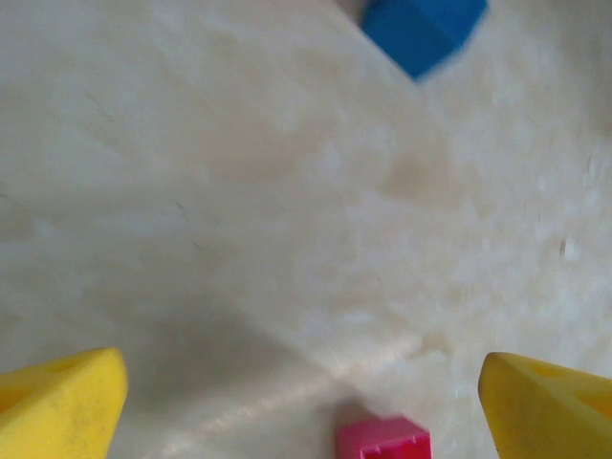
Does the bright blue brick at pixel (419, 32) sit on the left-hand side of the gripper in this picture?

no

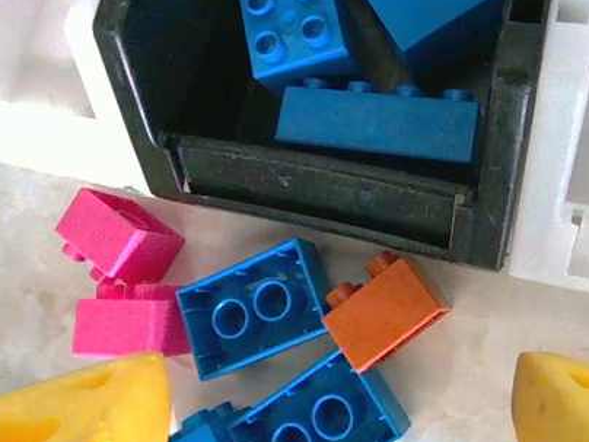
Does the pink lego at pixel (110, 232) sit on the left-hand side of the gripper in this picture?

yes

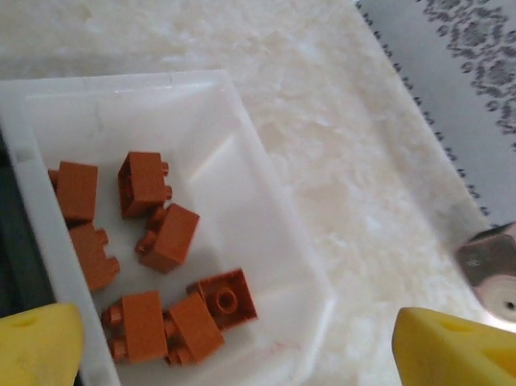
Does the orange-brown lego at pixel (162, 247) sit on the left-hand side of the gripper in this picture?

yes

